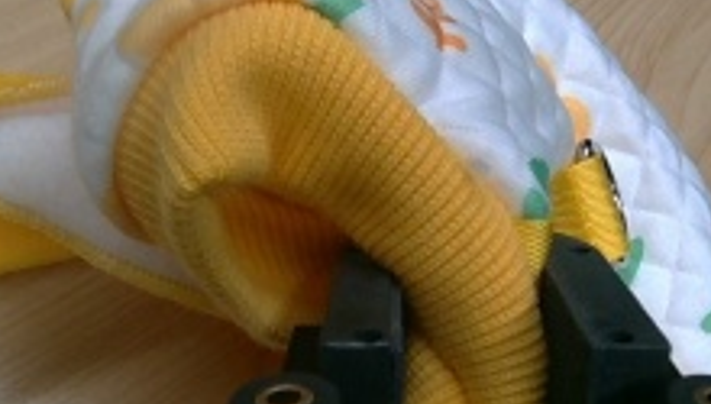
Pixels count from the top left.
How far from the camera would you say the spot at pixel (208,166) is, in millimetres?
80 mm
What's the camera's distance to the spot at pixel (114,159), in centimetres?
9.1 cm
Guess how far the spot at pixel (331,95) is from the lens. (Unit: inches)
3.1 in
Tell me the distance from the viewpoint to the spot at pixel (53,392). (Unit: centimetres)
15.6 cm
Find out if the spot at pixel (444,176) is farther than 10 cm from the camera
No
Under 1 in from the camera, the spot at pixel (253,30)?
No
